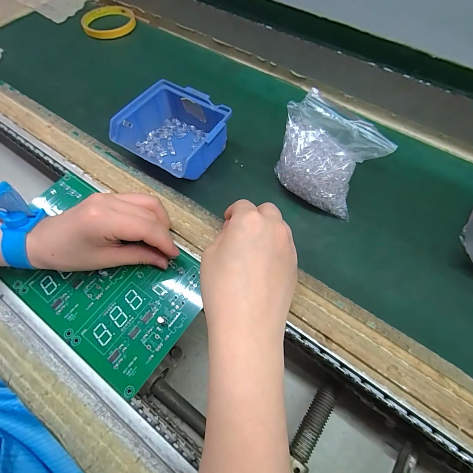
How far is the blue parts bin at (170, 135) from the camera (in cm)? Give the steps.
Opposite edges: (130, 102), (222, 152)
Physical size ≈ 11.6 cm
Apparent size = sqrt((222 - 130)^2 + (152 - 102)^2) = 105 px
Focal length ≈ 290 px
Depth = focal length * physical size / apparent size = 290 * 11.6 / 105 = 32.0 cm
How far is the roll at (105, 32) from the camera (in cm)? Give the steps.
Opposite edges: (80, 22), (136, 22)
Physical size ≈ 9.2 cm
Apparent size = 136 - 80 = 56 px
Depth = focal length * physical size / apparent size = 290 * 9.2 / 56 = 47.6 cm
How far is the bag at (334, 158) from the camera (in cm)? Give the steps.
Opposite edges: (289, 101), (382, 157)
Physical size ≈ 11.2 cm
Apparent size = sqrt((382 - 289)^2 + (157 - 101)^2) = 109 px
Depth = focal length * physical size / apparent size = 290 * 11.2 / 109 = 29.8 cm
